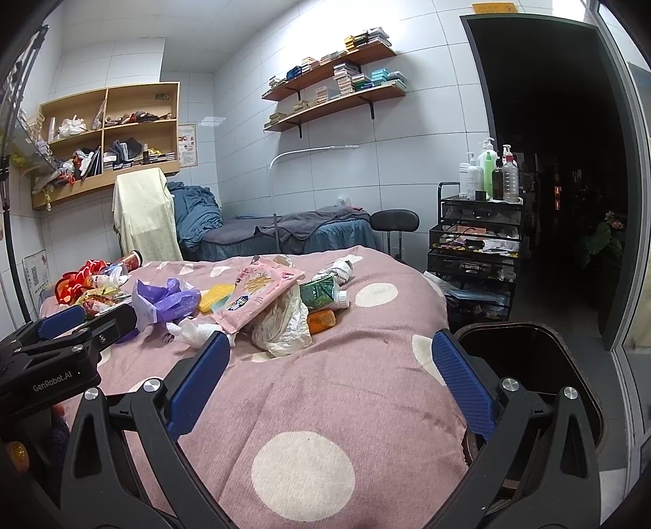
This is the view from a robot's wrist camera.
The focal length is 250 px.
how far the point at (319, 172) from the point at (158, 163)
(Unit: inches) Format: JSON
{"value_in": 53.9}

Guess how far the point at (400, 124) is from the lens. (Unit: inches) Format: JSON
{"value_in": 51.9}

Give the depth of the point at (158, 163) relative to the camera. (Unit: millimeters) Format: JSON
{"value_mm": 1597}

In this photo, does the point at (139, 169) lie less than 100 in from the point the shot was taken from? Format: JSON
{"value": true}

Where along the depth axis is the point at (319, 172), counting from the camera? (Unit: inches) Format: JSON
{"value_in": 72.7}

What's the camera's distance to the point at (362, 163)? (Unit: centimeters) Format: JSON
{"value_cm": 158.1}

